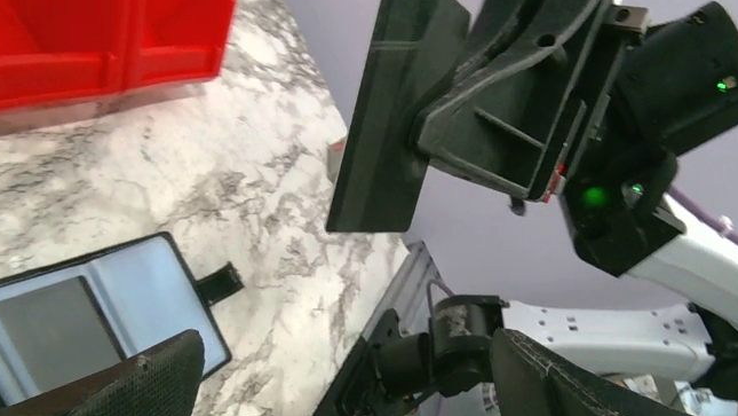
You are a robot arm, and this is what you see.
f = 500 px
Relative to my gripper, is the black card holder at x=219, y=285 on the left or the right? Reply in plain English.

Pretty sure it's left.

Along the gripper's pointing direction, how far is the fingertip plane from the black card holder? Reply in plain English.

Around 5.9 inches forward.

